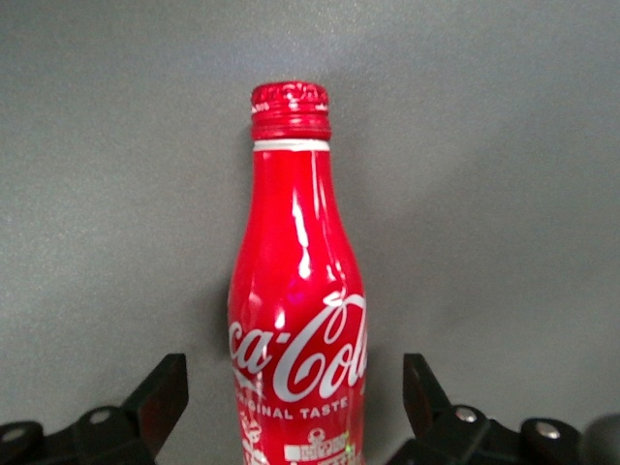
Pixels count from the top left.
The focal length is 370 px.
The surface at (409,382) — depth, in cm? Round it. 13 centimeters
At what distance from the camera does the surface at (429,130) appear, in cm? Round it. 16 centimeters
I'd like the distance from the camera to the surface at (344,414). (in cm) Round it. 13 centimeters
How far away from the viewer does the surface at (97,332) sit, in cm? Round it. 16 centimeters
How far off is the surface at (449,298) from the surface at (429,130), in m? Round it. 0.08 meters
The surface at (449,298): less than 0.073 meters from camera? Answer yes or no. no
